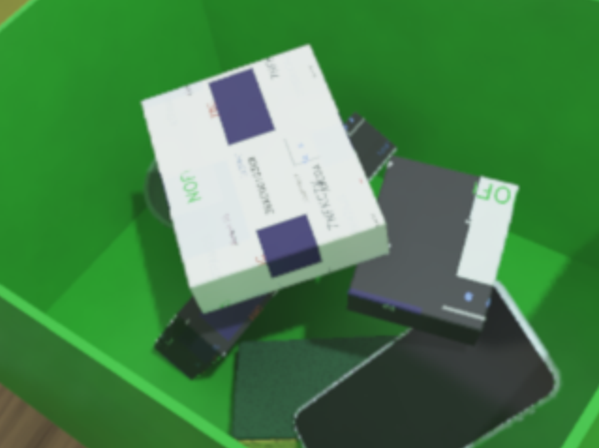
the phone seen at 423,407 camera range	50.8 cm
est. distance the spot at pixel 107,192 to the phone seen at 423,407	30.3 cm
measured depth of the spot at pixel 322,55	64.7 cm
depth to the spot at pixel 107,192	68.4 cm
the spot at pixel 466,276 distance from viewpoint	47.3 cm
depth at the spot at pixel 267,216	46.7 cm
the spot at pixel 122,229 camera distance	71.7 cm
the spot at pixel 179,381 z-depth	62.5 cm
